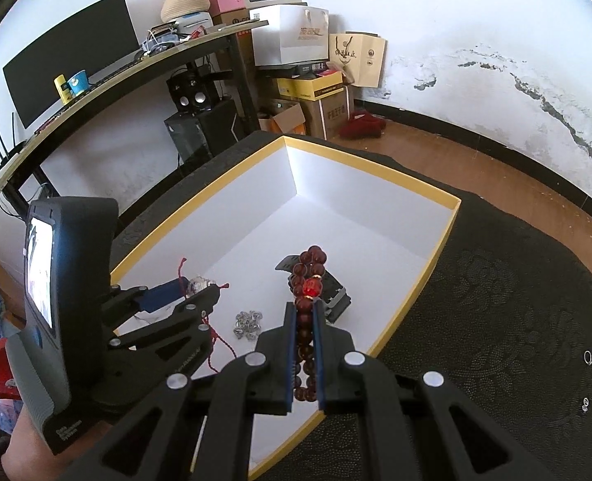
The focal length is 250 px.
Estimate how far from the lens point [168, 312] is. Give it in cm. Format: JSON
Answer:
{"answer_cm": 29.2}
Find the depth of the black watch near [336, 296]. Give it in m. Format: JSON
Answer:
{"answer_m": 0.220}
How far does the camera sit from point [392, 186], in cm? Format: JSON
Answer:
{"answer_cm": 24.4}
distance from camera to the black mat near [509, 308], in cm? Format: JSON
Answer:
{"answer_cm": 21.3}
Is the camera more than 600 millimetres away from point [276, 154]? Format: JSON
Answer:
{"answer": false}
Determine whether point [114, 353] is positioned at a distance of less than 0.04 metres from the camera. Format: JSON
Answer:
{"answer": false}
